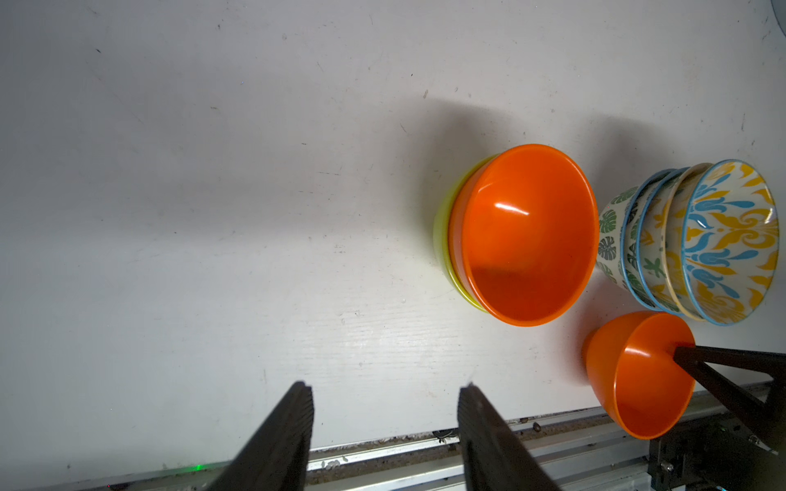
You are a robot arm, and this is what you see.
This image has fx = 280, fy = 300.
The straight-line distance between the gripper tips and the orange bowl at 522,227 is 18.2 cm.
The left/right gap between the gripper fingers and the leaf-patterned bowl at 648,188 measures 22.6 cm right.
The lateral correction needed for the leaf-print bowl at 651,264 is to the right.
The forward distance from the fingertips along the gripper's axis to the leaf-patterned bowl at 648,188 is 17.0 cm.
The up/down offset of the leaf-patterned bowl at 648,188 from the tool axis, in the tool frame, is 1.8 cm up.
